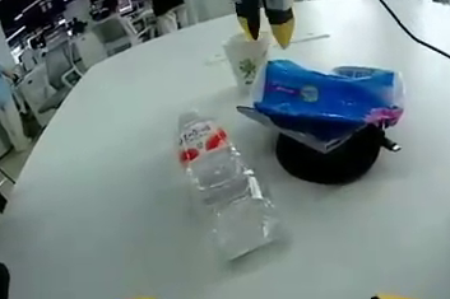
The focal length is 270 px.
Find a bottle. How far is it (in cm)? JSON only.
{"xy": [227, 188], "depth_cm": 19.6}
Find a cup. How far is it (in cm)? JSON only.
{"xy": [247, 55], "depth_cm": 34.0}
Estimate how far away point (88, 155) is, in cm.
35.3
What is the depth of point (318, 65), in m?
0.43
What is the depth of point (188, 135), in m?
0.23
